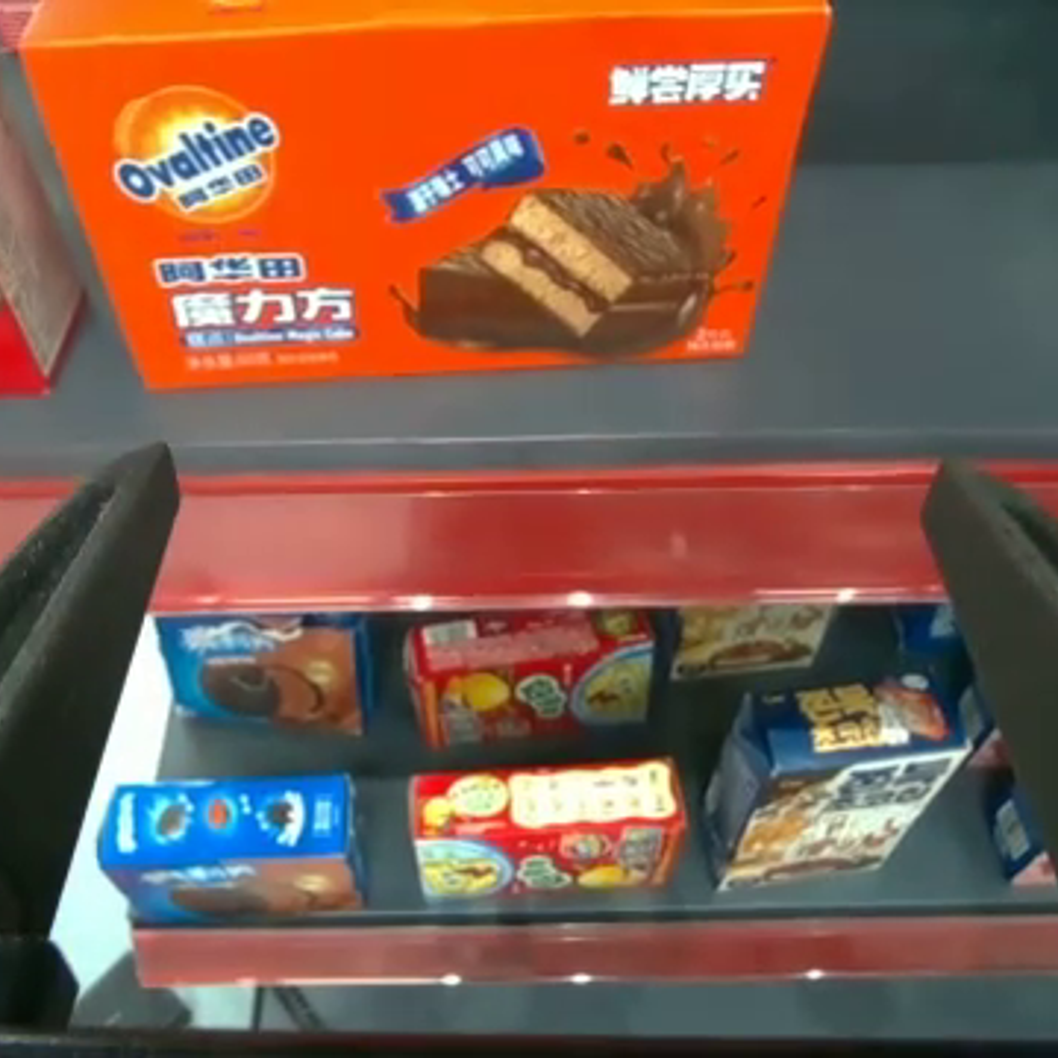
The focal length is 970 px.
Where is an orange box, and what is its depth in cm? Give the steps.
Position in the image: (404, 186)
Edge pixels: (74, 193), (783, 193)
Size in pixels = 783 - 74 = 709 px
Actual size ≈ 15.8 cm
Distance from the camera = focal length · actual size / size in pixels = 970 · 15.8 / 709 = 21.6 cm
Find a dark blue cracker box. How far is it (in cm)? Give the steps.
Position in the image: (227, 850)
Edge pixels: (98, 853), (353, 846)
Size in pixels = √((353 - 98)² + (853 - 846)²) = 255 px
Actual size ≈ 12.3 cm
Distance from the camera = focal length · actual size / size in pixels = 970 · 12.3 / 255 = 46.8 cm
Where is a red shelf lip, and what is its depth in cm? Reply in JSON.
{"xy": [777, 530], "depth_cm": 23.4}
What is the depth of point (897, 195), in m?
0.30
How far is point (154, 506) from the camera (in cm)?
11.9
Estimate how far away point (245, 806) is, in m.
0.47
